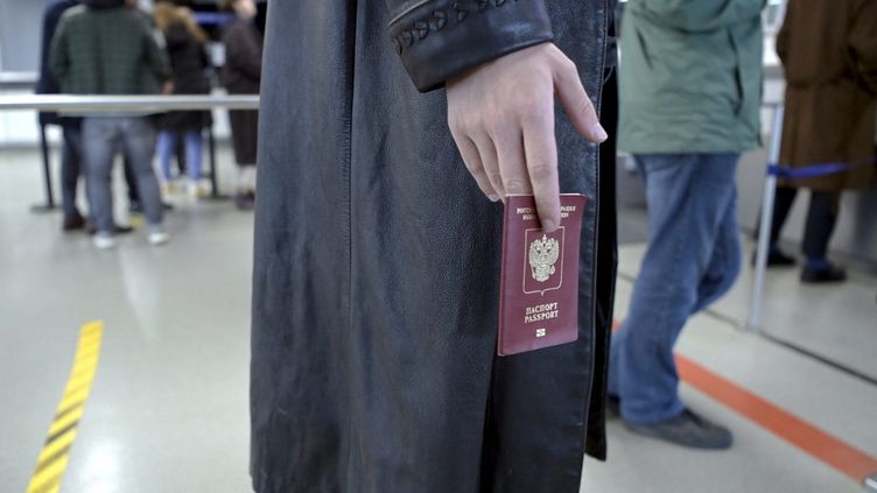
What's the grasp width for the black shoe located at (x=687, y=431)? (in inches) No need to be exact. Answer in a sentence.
Side to side, the width of the black shoe located at (x=687, y=431) is about 4 inches.

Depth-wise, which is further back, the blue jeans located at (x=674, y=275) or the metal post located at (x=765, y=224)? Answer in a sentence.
Comparing the blue jeans located at (x=674, y=275) with the metal post located at (x=765, y=224), the object at greater depth is the metal post.

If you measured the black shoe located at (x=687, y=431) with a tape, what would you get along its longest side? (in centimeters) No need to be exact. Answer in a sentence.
The span of the black shoe located at (x=687, y=431) along its longest direction is 30 centimeters.

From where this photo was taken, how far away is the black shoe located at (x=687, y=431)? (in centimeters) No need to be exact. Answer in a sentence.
Measured from the camera, the black shoe located at (x=687, y=431) is 272 centimeters away.

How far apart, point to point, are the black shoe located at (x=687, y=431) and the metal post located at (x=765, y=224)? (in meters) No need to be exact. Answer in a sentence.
A straight line from the black shoe located at (x=687, y=431) to the metal post located at (x=765, y=224) would be 1.08 meters long.

